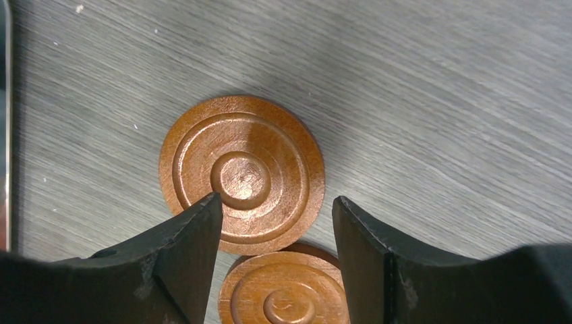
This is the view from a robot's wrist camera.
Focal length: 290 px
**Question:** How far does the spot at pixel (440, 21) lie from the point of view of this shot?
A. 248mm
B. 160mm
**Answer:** B.

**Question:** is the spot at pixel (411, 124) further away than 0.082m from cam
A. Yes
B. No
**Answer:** A.

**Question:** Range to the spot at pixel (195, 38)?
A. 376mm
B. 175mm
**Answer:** B.

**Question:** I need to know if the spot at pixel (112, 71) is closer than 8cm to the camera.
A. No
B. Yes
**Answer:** A.

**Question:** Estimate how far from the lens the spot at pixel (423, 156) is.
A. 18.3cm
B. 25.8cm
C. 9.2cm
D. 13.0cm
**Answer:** A.

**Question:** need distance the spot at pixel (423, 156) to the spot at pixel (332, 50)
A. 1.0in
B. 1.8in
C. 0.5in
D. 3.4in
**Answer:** D.

